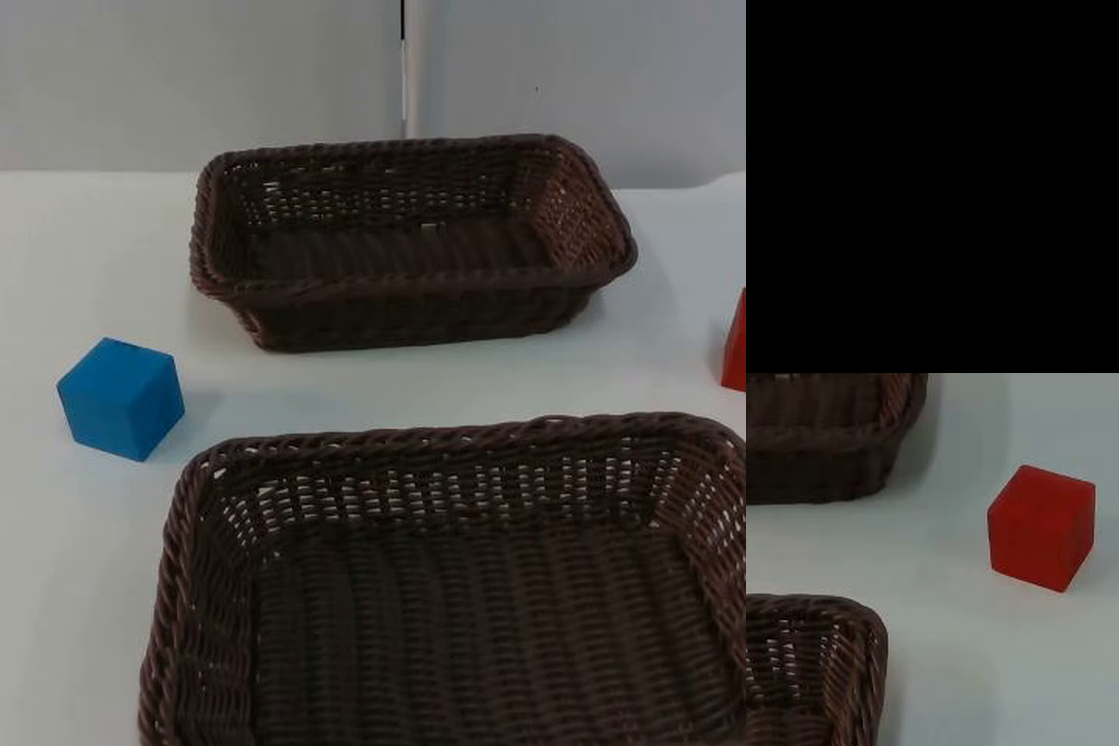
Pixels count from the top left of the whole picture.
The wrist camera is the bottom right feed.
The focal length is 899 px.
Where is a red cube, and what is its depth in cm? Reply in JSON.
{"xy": [1042, 527], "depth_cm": 51.1}
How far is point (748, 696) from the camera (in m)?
0.477
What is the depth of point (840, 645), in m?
0.450
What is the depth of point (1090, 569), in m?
0.554
